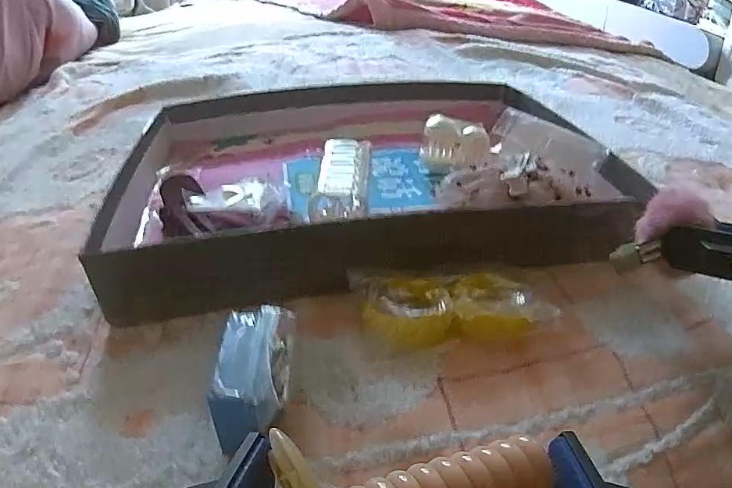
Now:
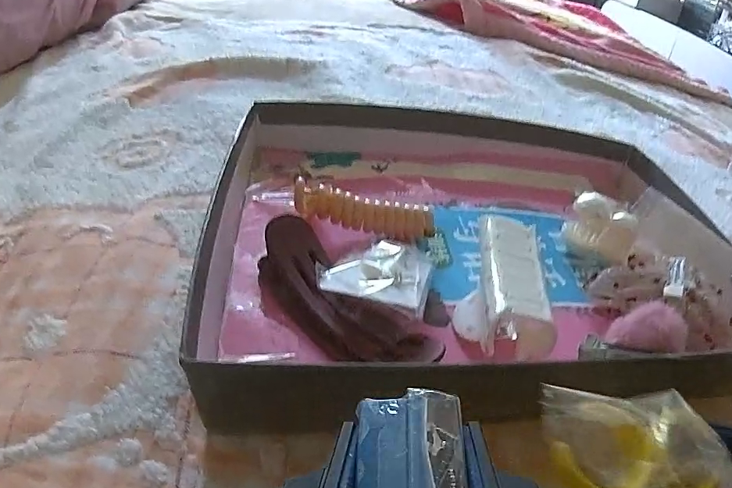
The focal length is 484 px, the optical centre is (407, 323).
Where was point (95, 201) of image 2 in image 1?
[46, 205]
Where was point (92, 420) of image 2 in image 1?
[31, 332]
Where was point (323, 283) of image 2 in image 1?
[193, 207]
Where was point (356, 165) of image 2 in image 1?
[251, 143]
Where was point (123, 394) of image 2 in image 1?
[54, 313]
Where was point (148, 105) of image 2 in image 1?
[89, 133]
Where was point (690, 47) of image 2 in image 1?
[622, 14]
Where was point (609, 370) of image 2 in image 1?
[416, 223]
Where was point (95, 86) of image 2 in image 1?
[45, 125]
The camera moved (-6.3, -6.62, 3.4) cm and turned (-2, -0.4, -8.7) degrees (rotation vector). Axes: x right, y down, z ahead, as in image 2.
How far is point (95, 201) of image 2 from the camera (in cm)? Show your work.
Same point in image 1: (46, 205)
Lens distortion: too large to triangulate
Estimated depth ~ 25.2 cm
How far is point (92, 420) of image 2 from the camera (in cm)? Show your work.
Same point in image 1: (31, 332)
Lens distortion: too large to triangulate
Estimated depth ~ 15.3 cm
